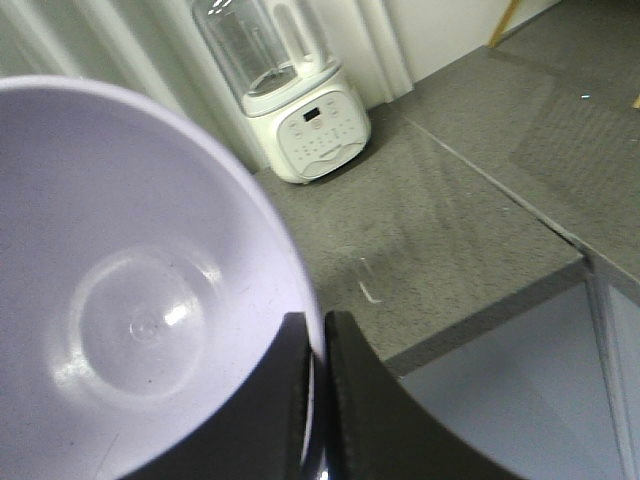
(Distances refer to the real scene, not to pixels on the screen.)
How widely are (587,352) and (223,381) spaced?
0.588m

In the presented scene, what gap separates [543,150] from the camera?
29.58 inches

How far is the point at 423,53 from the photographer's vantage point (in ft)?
3.393

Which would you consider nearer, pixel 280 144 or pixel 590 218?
pixel 590 218

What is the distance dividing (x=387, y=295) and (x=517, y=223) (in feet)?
0.633

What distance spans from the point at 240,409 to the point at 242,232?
0.275ft

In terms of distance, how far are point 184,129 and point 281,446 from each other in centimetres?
8.8

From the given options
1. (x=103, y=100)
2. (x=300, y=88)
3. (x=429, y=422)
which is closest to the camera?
(x=429, y=422)

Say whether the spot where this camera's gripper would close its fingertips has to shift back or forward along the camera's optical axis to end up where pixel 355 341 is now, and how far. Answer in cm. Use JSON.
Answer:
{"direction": "back", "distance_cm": 2.0}

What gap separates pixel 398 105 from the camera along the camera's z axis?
109.8 cm

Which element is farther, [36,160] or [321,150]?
[321,150]

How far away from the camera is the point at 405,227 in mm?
746

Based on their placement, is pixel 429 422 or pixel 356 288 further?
pixel 356 288

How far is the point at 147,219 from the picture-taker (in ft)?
0.540

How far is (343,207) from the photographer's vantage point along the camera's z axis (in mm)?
867

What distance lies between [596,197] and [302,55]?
522 millimetres

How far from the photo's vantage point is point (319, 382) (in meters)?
0.108

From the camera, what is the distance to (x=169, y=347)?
0.556 feet

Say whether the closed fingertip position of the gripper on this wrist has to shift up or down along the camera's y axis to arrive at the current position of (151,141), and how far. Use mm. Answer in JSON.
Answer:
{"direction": "up", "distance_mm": 54}

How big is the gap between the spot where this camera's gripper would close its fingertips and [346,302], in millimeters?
552

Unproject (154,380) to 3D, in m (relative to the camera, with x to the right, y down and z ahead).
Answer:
(-0.055, 0.052, 0.167)

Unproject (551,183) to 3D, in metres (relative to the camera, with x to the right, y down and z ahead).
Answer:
(0.316, -0.056, 0.683)

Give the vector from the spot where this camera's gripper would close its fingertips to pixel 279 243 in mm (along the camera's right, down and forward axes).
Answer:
(-11, -25, 16)

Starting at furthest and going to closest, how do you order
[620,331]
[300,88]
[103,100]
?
1. [300,88]
2. [620,331]
3. [103,100]

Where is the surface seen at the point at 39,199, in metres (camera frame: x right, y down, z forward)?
(-0.087, -0.008, 0.155)

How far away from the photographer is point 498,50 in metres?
1.108

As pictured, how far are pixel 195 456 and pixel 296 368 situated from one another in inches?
1.15
